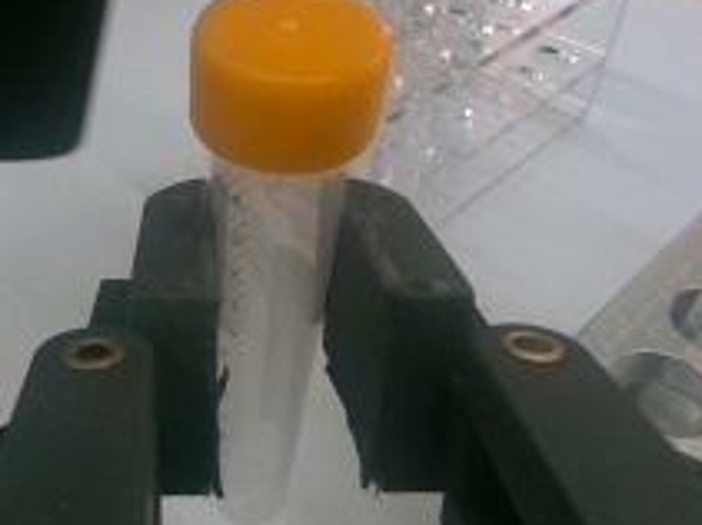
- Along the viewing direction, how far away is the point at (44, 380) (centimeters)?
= 6.3
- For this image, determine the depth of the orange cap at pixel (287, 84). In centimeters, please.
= 6.0
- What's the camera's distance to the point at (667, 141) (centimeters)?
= 33.2
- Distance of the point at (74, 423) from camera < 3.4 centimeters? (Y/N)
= N
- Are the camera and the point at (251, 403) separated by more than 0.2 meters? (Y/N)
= N
